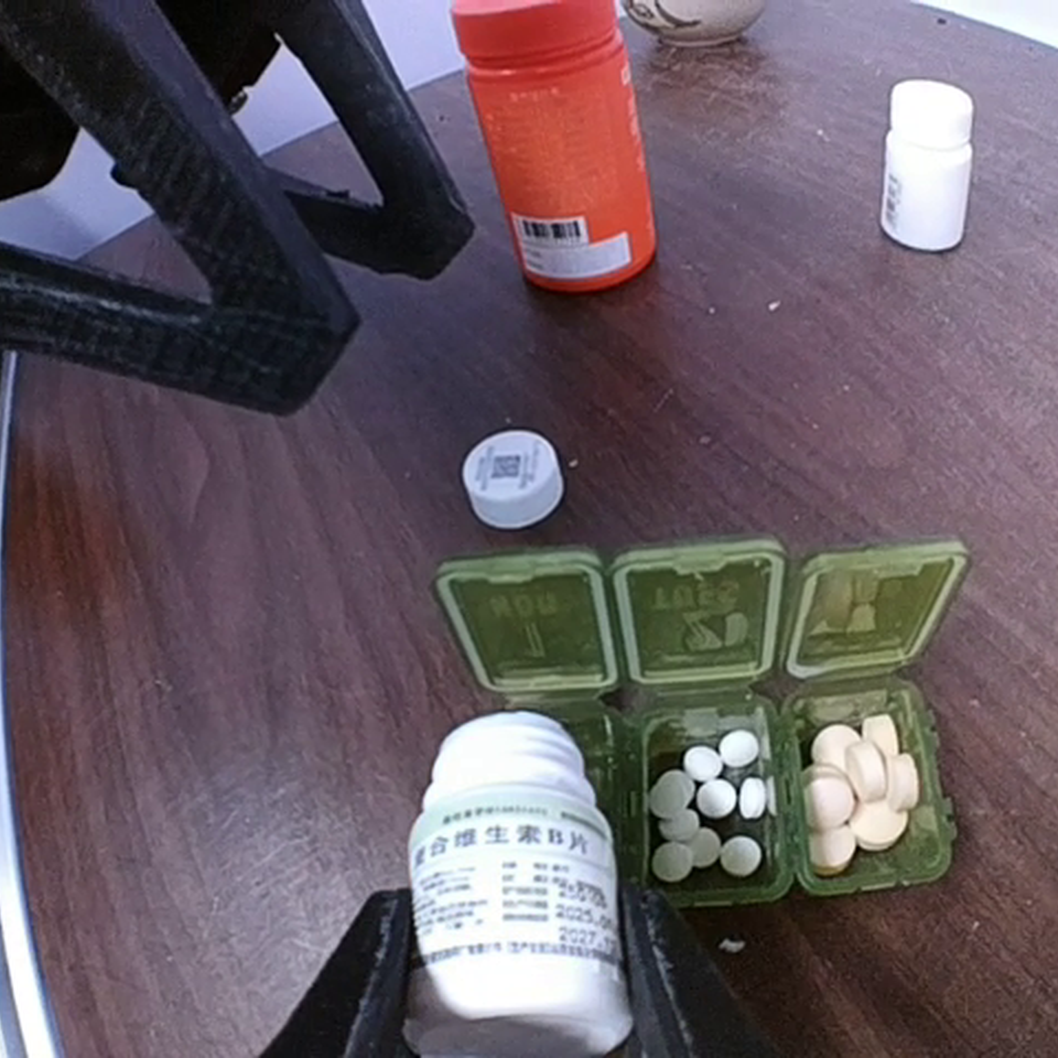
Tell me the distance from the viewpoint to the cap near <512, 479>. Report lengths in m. Roughly 0.197 meters from the viewpoint.
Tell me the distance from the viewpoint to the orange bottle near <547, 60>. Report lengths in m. Roughly 0.191 meters from the viewpoint.
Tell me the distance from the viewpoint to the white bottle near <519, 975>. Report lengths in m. Roughly 0.071 meters from the viewpoint.
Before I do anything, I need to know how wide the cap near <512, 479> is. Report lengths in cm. I'd estimate 2.5 centimeters.
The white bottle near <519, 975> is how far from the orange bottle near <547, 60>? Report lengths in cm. Somewhere around 22.1 centimeters.
